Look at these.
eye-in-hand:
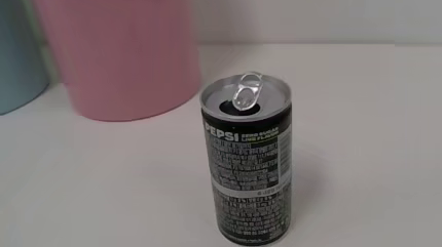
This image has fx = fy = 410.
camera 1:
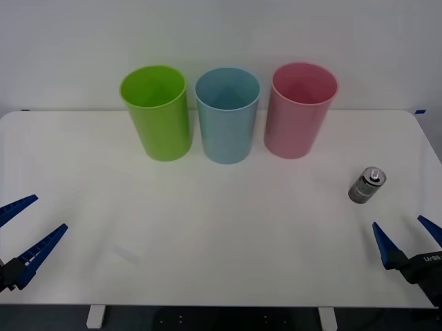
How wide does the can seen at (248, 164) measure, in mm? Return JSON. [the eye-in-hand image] {"value_mm": 49}
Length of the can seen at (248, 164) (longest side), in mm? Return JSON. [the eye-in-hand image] {"value_mm": 111}
